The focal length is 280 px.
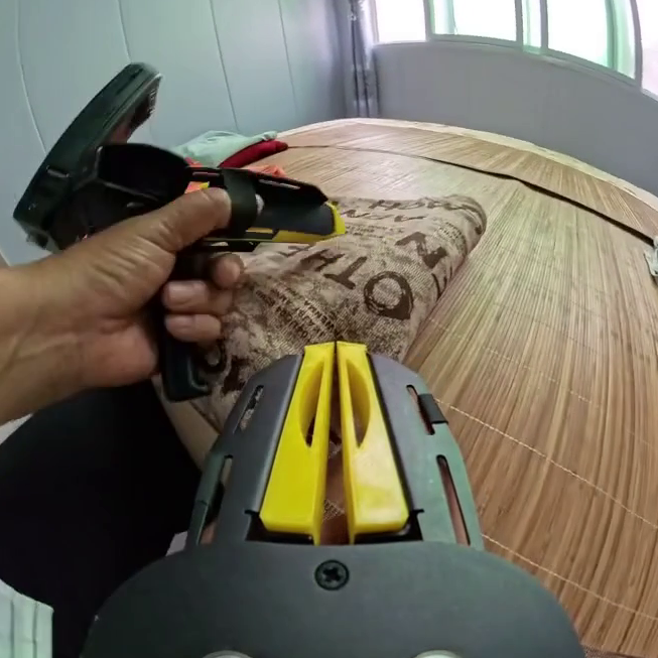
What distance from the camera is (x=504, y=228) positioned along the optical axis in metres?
0.364

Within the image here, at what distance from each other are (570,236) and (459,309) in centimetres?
32.9

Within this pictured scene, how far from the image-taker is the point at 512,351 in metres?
0.210

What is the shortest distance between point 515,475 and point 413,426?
0.419 ft

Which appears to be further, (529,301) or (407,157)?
(407,157)

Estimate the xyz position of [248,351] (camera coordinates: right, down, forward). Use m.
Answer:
(-0.049, 0.013, 0.166)

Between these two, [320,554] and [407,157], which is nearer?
[320,554]

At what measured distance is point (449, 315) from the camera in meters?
0.244

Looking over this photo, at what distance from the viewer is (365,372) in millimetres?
103

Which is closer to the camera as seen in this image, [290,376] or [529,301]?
[290,376]

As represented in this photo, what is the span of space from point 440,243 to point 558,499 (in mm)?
218

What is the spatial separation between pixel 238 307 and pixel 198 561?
163mm

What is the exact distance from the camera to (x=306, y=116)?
6.031ft

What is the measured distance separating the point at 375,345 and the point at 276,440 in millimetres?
105

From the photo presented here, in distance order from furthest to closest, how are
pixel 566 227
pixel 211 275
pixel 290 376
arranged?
pixel 566 227
pixel 211 275
pixel 290 376

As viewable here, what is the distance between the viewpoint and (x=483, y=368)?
0.662ft

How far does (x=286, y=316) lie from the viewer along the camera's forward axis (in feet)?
0.580

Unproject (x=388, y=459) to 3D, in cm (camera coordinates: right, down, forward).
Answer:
(1.6, 3.6, 7.1)

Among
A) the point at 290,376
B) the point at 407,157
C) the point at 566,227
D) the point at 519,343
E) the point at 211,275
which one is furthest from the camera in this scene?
the point at 407,157

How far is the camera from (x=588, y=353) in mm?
196

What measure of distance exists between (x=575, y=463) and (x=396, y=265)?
197mm

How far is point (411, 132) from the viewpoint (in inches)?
37.65

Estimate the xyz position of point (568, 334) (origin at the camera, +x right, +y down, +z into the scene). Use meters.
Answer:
(0.233, -0.003, 0.214)
